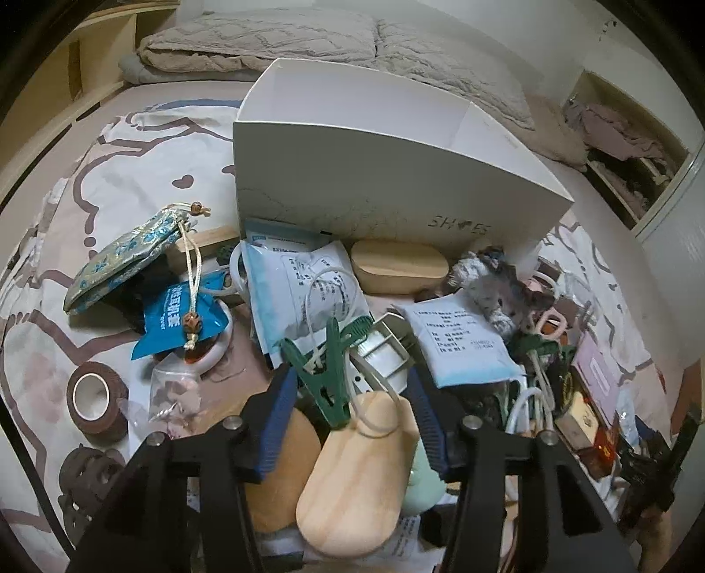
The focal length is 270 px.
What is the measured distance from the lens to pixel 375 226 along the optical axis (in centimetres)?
20.6

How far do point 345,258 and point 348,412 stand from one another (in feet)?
0.359

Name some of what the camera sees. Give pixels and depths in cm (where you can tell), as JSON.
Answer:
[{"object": "brocade pouch", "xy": [123, 260], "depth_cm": 12.1}, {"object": "green clothes peg", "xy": [328, 375], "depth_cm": 13.1}, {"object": "blue packet", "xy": [176, 315], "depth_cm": 12.8}, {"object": "white cardboard box", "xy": [375, 176], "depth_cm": 16.3}, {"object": "brown tape roll", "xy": [94, 398]}]

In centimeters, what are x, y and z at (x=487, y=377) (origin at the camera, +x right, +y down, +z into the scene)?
(7.5, 4.1, 13.2)

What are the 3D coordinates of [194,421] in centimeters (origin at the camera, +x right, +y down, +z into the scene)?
(-7.2, 5.5, 10.3)

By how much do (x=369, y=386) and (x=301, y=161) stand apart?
143 mm

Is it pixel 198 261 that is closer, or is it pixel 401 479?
pixel 401 479

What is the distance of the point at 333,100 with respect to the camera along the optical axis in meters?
0.311

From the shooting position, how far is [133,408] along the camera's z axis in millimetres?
107

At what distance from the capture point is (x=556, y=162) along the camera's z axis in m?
0.807

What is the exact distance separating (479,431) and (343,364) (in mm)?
83

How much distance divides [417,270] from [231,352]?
0.150 metres

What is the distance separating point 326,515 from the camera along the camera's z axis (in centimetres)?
8.6

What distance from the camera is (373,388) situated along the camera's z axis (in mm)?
162

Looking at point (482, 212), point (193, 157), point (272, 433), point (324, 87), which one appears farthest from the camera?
point (324, 87)

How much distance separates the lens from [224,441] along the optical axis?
66 mm

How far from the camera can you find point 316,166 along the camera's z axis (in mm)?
151

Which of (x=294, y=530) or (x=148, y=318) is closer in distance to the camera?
(x=294, y=530)
